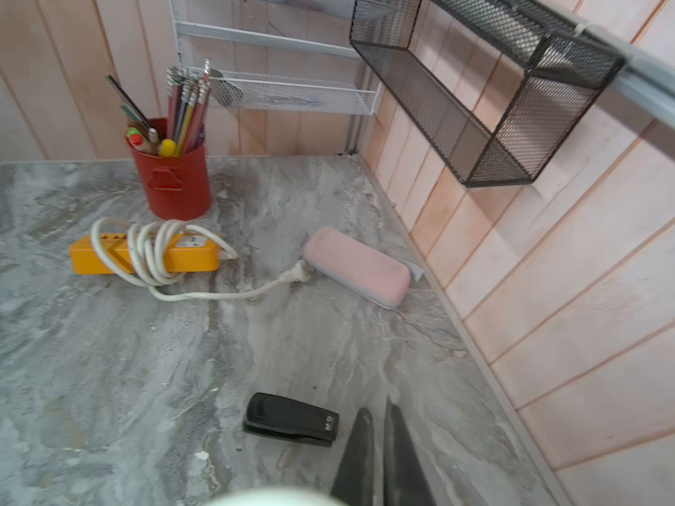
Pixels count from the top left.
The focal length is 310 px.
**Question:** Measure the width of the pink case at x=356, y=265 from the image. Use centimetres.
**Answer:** approximately 7.2 centimetres

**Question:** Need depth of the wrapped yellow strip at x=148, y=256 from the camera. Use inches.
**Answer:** approximately 14.7 inches

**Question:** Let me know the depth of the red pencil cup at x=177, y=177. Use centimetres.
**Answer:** approximately 43.8 centimetres

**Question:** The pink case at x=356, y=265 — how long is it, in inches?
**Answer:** approximately 6.8 inches

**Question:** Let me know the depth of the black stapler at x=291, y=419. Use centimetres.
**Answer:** approximately 32.7 centimetres

